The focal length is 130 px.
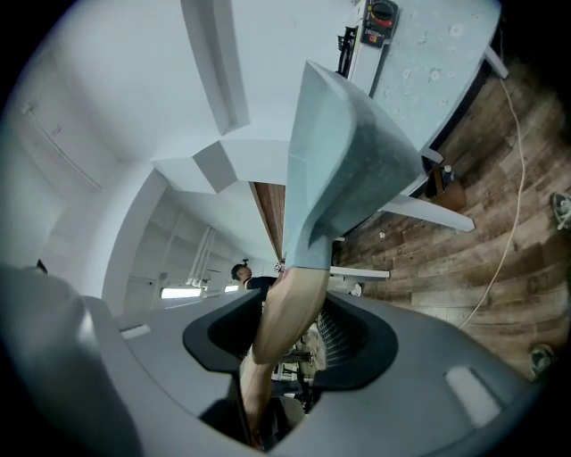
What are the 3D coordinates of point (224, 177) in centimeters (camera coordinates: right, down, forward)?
(-48.8, -37.6, 95.8)

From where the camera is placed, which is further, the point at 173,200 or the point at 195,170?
the point at 173,200

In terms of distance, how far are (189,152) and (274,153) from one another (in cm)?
52.6

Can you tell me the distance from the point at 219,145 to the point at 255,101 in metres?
0.348

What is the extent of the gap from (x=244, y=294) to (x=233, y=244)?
3.763 m

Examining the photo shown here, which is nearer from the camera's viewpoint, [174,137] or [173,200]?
[174,137]

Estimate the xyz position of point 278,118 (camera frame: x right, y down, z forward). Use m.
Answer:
(-0.052, -0.660, 0.699)

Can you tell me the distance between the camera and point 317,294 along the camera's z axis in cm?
8.2

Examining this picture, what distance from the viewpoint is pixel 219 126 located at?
66.1 cm

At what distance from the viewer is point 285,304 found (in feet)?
0.265

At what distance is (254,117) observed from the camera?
706 mm

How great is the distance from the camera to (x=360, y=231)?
1.579 meters

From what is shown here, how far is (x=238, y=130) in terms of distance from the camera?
0.725 meters

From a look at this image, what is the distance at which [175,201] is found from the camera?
1.844 metres

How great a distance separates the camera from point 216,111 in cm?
57.4

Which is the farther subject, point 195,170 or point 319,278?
point 195,170

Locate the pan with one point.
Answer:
(349, 151)

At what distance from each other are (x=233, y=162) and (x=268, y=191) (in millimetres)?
561
